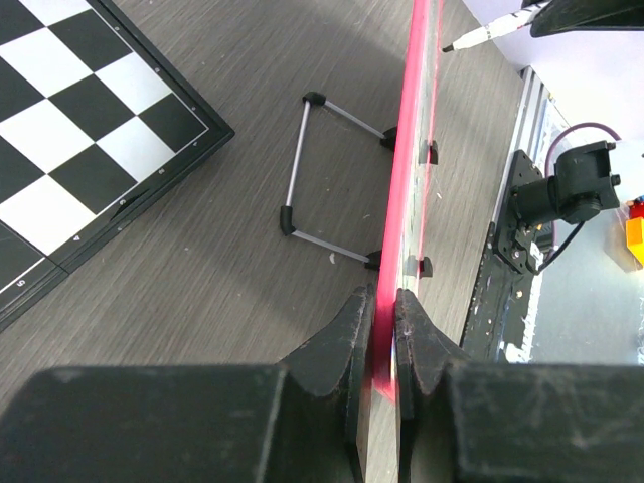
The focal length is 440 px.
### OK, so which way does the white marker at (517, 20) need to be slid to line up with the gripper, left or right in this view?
left

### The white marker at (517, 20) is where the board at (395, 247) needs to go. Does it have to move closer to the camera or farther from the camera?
farther

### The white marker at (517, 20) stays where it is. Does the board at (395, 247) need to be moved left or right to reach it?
right

